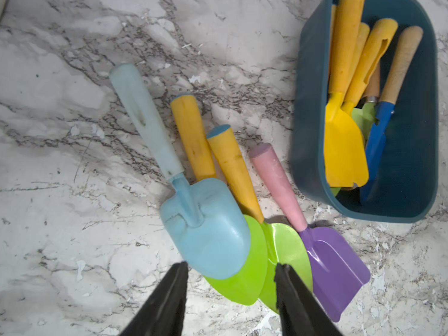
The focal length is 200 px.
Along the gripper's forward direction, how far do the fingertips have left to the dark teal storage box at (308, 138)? 12.8 cm
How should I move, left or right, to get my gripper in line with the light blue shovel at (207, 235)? left
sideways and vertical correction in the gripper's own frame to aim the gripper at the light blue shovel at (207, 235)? 2.0 cm left, then 4.8 cm down
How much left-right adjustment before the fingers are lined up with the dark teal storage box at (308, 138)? 7.8 cm right
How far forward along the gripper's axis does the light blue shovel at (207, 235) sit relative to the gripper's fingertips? 6.8 cm
